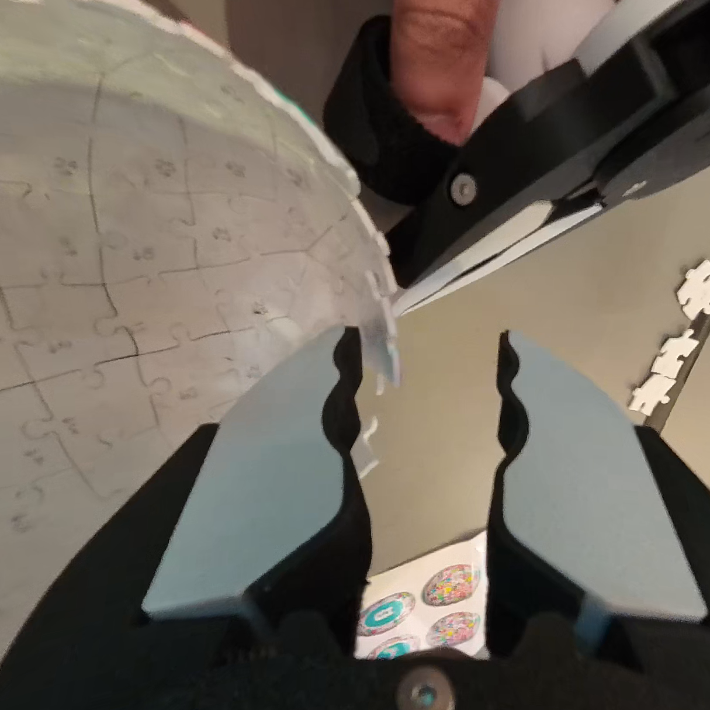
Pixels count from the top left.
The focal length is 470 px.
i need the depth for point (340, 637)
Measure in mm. 296 millimeters.
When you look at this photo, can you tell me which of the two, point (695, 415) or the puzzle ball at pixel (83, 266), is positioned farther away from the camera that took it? Point (695, 415).
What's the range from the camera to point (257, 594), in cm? 6.4 centimeters.
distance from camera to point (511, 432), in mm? 94 millimeters.
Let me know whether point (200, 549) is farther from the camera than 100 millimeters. No.
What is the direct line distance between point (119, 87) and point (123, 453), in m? 0.104 meters.
